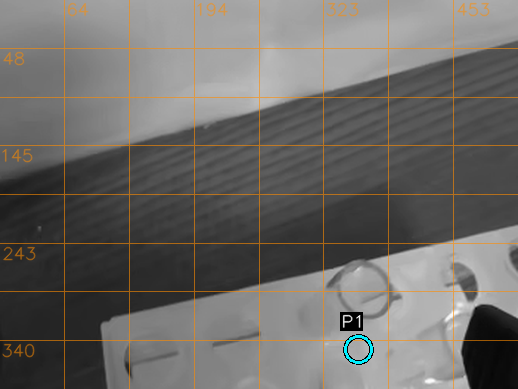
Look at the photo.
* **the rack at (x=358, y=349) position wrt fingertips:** 4.3 centimetres right, 5.9 centimetres down, 5.0 centimetres forward
